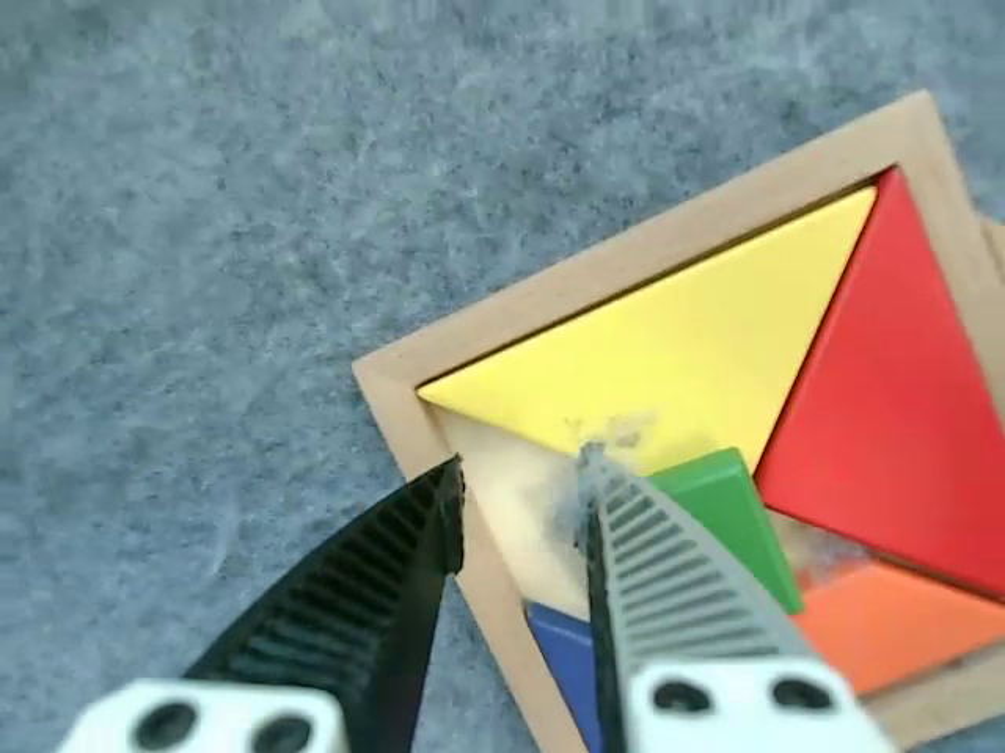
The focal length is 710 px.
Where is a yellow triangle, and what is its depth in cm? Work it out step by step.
Location: (676, 347)
Edges: (644, 287), (716, 447)
Size in the image = sqrt((716 - 644)^2 + (447 - 287)^2) = 175 px
True size: about 3.4 cm
Distance from the camera = focal length * true size / size in the image = 710 * 3.4 / 175 = 13.8 cm
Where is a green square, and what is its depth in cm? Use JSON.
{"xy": [737, 499], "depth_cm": 12.6}
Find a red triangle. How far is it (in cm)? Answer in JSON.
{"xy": [880, 378], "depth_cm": 13.4}
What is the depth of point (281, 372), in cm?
15.3
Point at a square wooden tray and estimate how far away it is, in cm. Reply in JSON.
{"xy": [628, 259], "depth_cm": 13.6}
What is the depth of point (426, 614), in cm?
11.0
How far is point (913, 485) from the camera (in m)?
0.14
